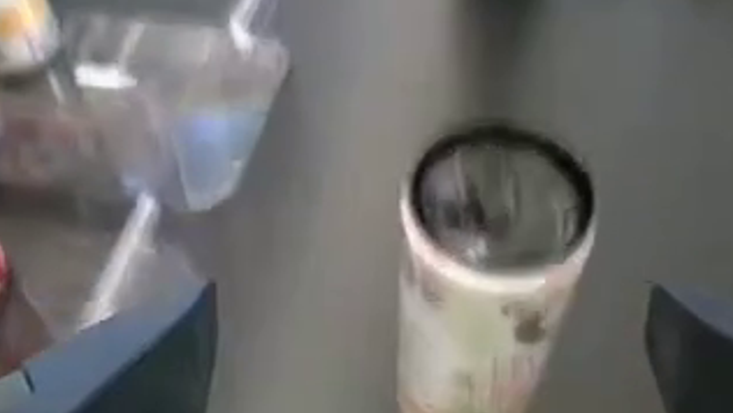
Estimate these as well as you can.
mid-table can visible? Yes.
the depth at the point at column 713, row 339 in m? Approx. 0.089 meters.
